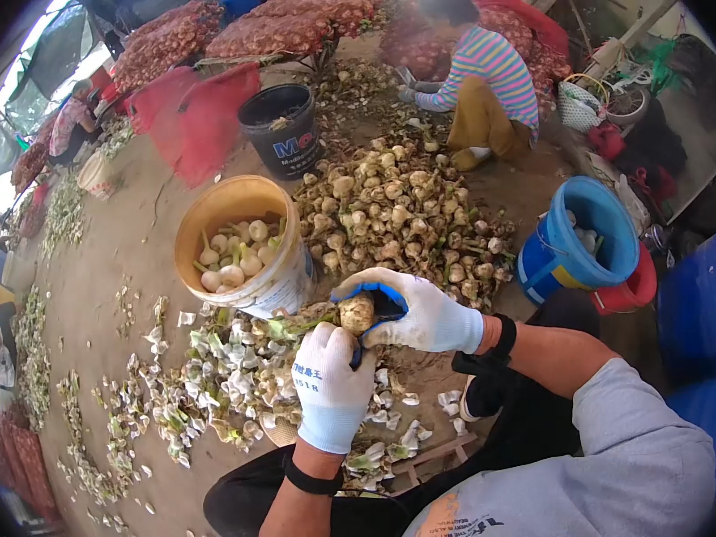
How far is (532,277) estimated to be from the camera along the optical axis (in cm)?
79.1

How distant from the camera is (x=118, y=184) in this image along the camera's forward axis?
1325 millimetres

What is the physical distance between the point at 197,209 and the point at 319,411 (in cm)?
60.7

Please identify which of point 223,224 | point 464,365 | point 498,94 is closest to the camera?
point 464,365

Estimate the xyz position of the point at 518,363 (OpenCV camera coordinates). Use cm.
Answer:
(19.4, 11.5, 28.1)

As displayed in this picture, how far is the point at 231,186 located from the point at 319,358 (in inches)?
23.31

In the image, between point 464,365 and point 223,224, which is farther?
point 223,224

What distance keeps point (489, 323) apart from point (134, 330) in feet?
4.379

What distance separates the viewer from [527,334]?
275 mm

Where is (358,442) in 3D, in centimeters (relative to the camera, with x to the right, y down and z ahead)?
(0.1, 51.2, 70.2)

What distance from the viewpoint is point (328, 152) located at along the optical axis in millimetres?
1086

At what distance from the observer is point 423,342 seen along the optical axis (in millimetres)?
276

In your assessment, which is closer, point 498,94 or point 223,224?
point 223,224

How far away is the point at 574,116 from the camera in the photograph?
111.7cm

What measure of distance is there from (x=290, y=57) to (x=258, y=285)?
1142mm

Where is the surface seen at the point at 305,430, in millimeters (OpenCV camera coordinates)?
(-59, 182, 270)

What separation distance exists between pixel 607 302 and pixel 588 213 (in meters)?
0.375

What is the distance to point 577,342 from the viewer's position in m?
0.249

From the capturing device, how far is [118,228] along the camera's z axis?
1.138 meters

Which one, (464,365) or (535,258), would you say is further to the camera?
(535,258)

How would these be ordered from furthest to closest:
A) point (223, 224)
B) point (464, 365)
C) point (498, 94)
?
point (498, 94) → point (223, 224) → point (464, 365)

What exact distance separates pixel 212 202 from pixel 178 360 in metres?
0.651

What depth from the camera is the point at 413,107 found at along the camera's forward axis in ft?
4.224
